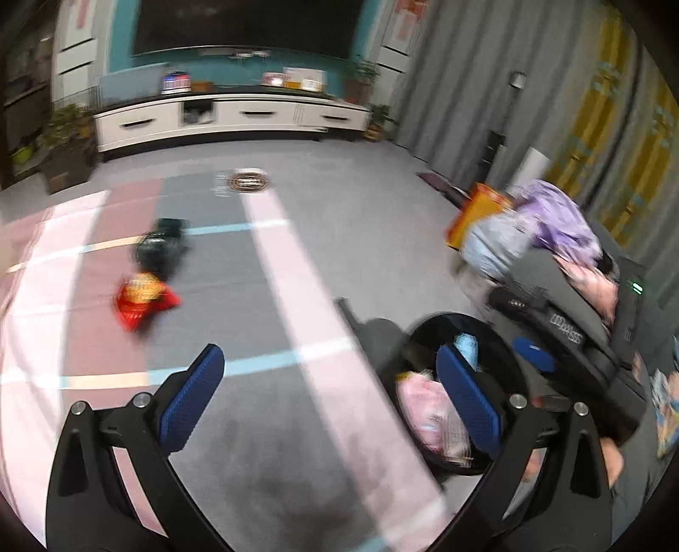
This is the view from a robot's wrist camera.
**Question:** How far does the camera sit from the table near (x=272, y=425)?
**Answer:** 19 cm

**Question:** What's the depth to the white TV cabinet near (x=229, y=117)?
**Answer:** 142 cm

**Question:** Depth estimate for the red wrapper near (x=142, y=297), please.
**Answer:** 21 cm

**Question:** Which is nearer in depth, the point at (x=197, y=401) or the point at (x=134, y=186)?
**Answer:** The point at (x=197, y=401)

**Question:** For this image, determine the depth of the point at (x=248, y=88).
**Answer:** 142 cm

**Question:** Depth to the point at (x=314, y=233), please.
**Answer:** 105 cm

